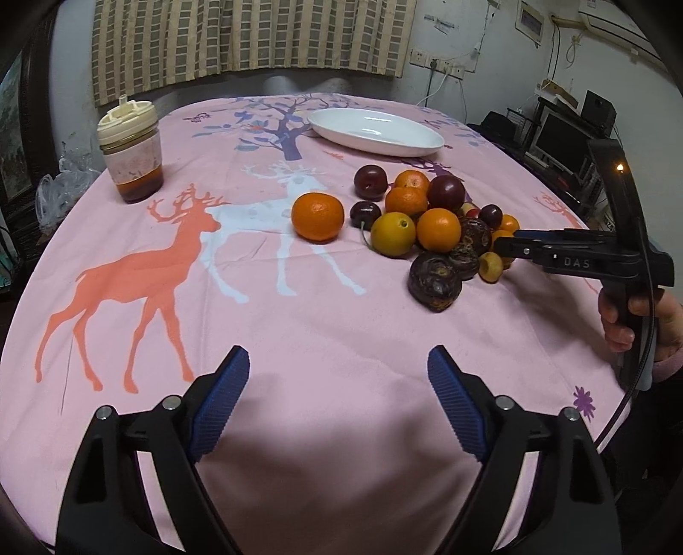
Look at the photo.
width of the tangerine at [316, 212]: 4.5 cm
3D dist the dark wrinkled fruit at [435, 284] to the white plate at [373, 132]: 41.4 cm
